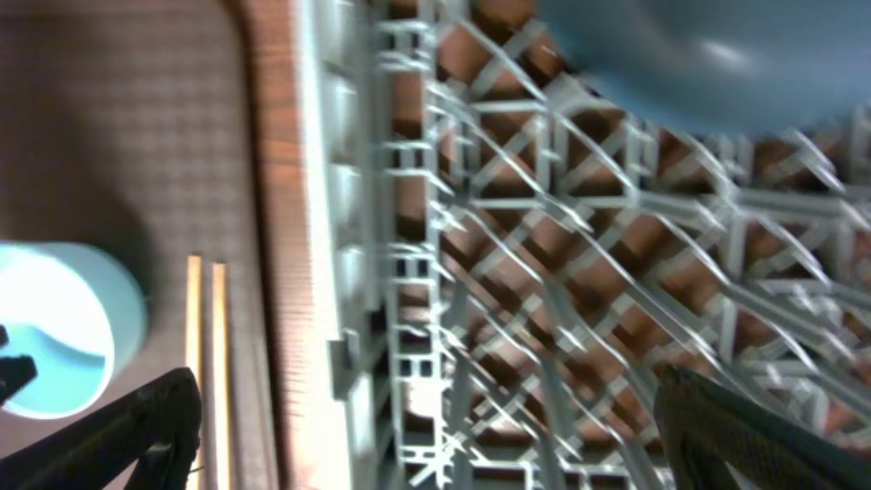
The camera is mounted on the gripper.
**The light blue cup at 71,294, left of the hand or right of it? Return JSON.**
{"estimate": "left"}

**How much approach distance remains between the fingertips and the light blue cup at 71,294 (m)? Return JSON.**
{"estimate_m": 0.20}

